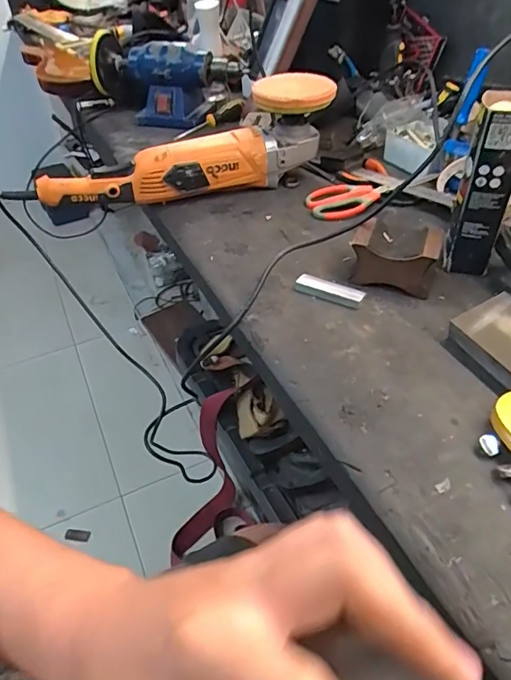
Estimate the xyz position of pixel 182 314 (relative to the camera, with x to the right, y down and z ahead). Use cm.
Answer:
(-26.8, -9.3, 177.5)

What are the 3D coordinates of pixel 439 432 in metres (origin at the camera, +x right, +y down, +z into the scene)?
(0.162, 0.081, 0.436)

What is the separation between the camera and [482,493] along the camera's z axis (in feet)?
1.291

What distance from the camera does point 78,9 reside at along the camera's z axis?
203.4cm

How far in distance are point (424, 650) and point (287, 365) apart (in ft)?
1.098

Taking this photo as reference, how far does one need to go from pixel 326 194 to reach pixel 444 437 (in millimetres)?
444

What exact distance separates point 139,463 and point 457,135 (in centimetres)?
130.3

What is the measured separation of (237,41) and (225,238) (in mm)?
1116

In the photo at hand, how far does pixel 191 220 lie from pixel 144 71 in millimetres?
514

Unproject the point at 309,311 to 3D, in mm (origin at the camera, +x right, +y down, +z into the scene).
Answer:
(61, -33, 557)

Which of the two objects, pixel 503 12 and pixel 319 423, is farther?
pixel 503 12

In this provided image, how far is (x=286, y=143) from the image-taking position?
0.760 metres

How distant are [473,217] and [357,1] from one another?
0.593 m

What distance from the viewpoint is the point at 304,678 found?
158 mm

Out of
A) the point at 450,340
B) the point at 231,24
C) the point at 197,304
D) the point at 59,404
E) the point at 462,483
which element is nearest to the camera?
the point at 462,483

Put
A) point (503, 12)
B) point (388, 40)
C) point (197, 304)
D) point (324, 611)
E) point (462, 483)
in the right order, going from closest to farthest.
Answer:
point (324, 611) < point (462, 483) < point (503, 12) < point (388, 40) < point (197, 304)

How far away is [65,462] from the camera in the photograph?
1612 millimetres

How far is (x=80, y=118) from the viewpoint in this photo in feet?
3.668

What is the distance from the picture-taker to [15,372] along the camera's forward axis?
155.3 centimetres

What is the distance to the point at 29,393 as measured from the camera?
157.4cm

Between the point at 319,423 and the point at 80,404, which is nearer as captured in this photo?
the point at 319,423

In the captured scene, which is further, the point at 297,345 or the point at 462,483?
the point at 297,345

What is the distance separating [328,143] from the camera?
0.884 m
